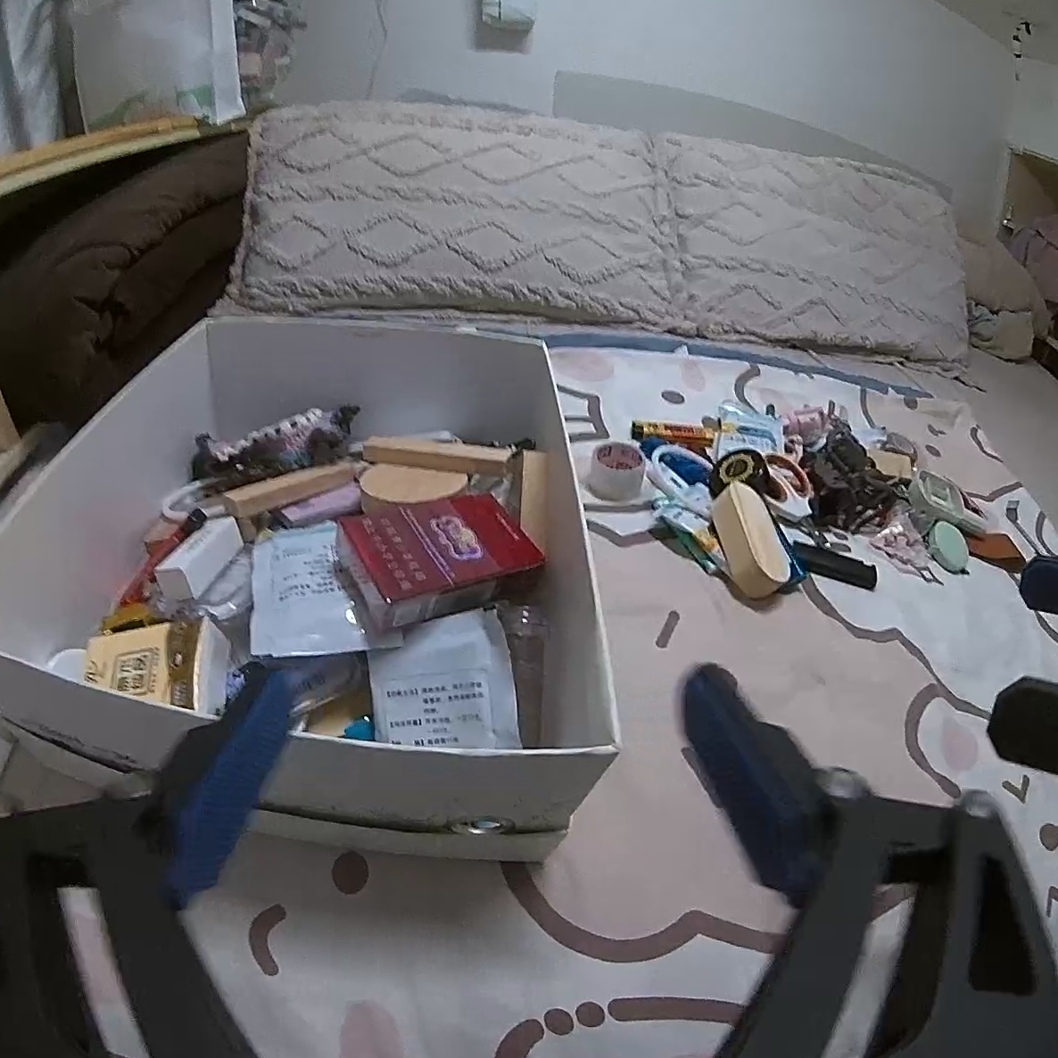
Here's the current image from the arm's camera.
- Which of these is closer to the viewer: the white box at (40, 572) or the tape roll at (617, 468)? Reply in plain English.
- Going with the white box.
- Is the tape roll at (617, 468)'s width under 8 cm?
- Yes.
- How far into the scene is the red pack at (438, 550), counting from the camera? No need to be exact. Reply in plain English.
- It's 25 cm away.
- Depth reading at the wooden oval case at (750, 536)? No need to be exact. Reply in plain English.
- Around 34 cm.
